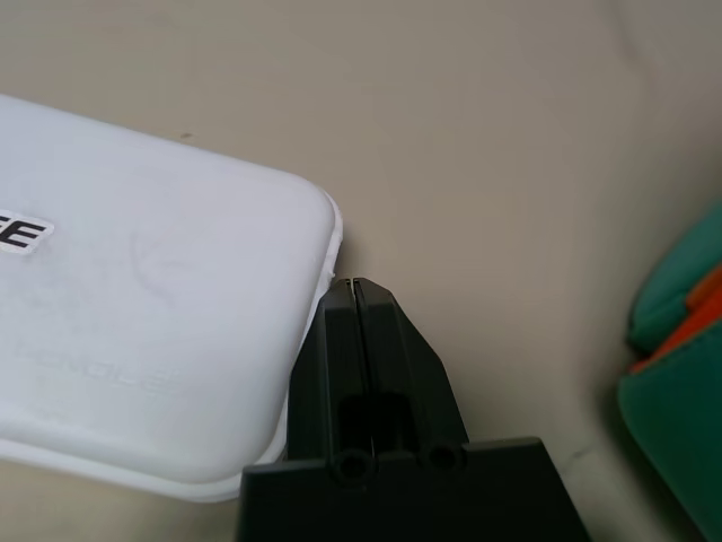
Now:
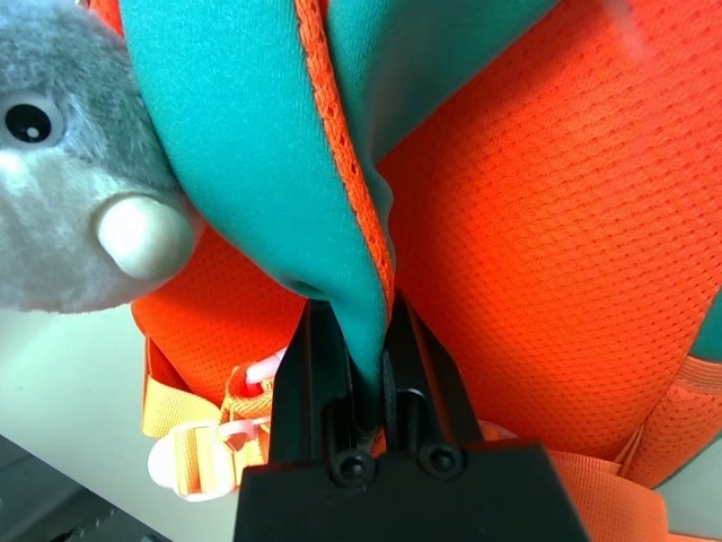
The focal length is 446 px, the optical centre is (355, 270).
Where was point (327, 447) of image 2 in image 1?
on the gripper
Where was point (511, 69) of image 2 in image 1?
out of view
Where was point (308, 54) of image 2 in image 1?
out of view
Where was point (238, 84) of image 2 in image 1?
out of view
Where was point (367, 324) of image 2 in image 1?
moved
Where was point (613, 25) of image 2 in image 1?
out of view
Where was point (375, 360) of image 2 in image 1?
moved
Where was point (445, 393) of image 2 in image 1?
on the gripper
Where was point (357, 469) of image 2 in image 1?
on the gripper
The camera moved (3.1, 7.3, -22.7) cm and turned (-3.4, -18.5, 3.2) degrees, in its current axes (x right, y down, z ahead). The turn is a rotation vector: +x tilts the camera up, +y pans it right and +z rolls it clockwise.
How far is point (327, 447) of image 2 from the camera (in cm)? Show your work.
Match in image 1: it moves with the camera, so can't triangulate
Depth by eye ≈ 7.7 cm
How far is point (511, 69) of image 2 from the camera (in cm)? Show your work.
Match in image 1: out of view, so can't triangulate
Depth by eye ≈ 10.8 cm
